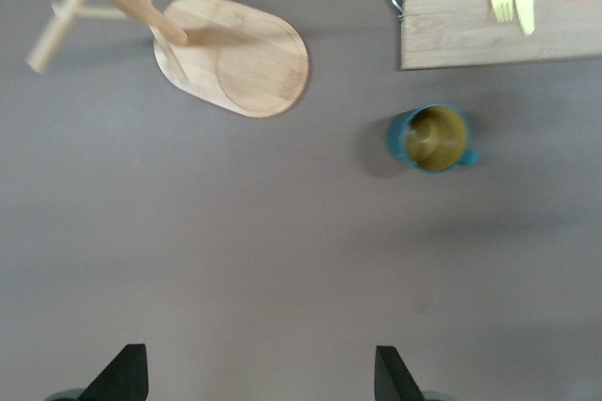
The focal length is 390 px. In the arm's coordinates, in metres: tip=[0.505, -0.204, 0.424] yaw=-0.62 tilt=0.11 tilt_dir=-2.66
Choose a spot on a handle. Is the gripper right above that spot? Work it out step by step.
Handle: pixel (160, 21)
Where the gripper would land: (293, 209)
Gap right in the picture ≈ -0.142 m
Gap up in the picture ≈ 0.234 m
Picture right, in the arm's axes = (cos(yaw), sin(yaw)) = (cos(-0.62), sin(-0.62)) = (0.814, -0.581)
Picture up, in the arm's axes = (-sin(yaw), cos(yaw)) = (0.581, 0.814)
Move = gap right × picture right + gap up × picture up = -0.142 × (0.814, -0.581) + 0.234 × (0.581, 0.814) = (0.020, 0.273) m
New position = tip + move = (0.505, -0.204) + (0.020, 0.273) = (0.525, 0.069) m
Distance to move = √(0.020² + 0.273²) = 0.274 m
Lined up (within 0.02 m)? 0.274 ≥ 0.02, so no
